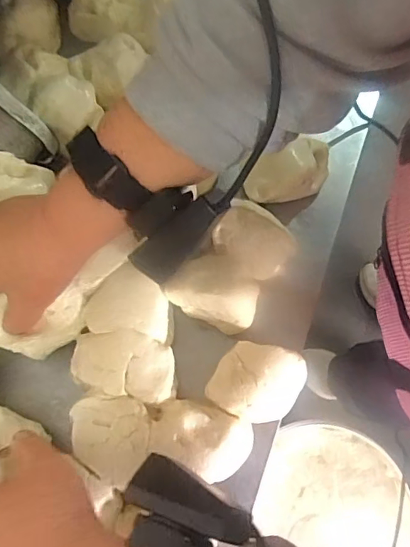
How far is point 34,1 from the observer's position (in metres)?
0.508

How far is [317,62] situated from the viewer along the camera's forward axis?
0.836ft

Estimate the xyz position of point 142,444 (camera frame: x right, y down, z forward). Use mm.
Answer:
(-42, 118, 358)

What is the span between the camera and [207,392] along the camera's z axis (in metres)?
0.382

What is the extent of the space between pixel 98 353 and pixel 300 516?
1.855 ft

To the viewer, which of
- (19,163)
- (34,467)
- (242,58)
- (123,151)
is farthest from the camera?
(19,163)

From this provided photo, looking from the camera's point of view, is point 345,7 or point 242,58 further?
point 242,58

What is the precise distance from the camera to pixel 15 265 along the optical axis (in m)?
0.337

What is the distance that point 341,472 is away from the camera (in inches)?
31.50

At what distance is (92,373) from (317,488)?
0.564 metres

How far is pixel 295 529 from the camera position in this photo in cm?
78.2

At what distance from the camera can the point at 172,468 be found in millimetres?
302

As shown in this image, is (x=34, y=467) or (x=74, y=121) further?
(x=74, y=121)

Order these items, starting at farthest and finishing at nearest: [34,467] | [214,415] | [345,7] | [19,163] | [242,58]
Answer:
[19,163] → [214,415] → [34,467] → [242,58] → [345,7]

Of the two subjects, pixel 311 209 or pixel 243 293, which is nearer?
pixel 243 293

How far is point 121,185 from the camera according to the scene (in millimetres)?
305

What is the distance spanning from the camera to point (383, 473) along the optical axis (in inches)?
30.98

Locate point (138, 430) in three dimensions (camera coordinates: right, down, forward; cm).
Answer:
(-4.5, 10.9, 36.1)

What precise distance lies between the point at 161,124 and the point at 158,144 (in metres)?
0.012

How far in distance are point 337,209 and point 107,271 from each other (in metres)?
0.222

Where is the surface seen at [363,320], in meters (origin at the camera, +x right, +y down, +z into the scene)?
(0.394, 0.115, 1.194)

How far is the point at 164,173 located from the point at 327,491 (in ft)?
2.222

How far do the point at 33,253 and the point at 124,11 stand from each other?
296mm
